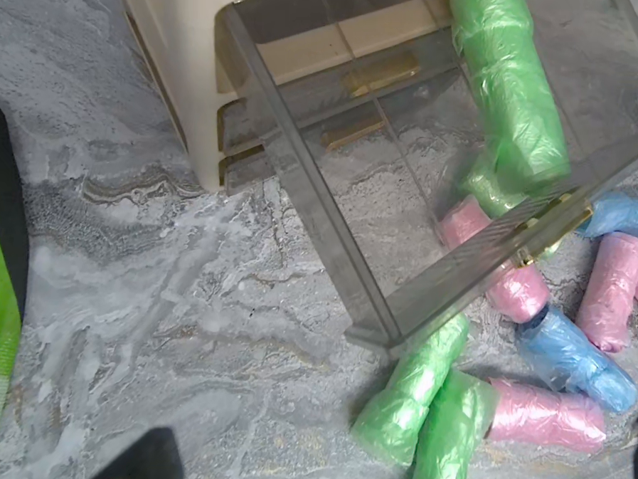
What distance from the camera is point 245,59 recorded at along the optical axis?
0.163m

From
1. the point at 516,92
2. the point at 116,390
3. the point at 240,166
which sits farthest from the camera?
the point at 116,390

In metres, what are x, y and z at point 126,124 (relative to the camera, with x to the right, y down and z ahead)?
(-0.135, -0.080, 0.373)

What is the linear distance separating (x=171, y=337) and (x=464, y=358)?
0.222 meters

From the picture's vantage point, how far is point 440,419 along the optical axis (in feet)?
1.139

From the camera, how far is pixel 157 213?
36.8cm

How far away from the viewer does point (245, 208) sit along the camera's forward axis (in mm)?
378

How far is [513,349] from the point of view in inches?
15.63

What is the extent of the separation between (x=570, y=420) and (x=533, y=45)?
28.3cm

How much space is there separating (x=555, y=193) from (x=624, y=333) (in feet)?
0.813

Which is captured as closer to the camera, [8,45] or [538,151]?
[538,151]

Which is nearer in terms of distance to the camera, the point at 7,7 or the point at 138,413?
the point at 138,413

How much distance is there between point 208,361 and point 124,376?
50mm

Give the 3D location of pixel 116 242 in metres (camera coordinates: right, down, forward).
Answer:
(-0.133, -0.001, 0.360)

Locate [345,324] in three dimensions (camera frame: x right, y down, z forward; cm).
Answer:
(2.3, 5.9, 37.7)

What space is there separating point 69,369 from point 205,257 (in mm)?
100

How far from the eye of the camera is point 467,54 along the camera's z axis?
227 millimetres

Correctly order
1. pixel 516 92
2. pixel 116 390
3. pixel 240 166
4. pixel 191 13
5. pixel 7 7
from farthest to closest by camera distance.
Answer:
pixel 7 7 → pixel 116 390 → pixel 240 166 → pixel 516 92 → pixel 191 13

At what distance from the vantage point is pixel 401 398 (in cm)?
34.8

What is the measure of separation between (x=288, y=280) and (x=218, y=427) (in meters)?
0.101

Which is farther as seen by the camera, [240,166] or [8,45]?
[8,45]

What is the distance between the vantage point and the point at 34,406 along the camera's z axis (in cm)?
34.0

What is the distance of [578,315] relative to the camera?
1.303 feet
